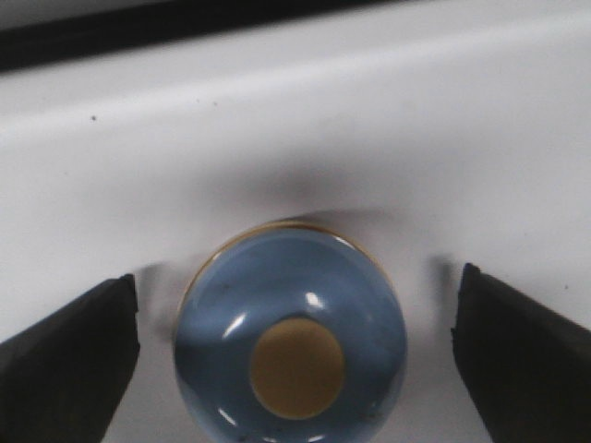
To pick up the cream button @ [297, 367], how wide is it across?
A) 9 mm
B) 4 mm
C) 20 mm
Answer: C)
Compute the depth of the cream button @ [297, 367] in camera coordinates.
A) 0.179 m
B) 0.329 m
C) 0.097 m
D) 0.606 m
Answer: C)
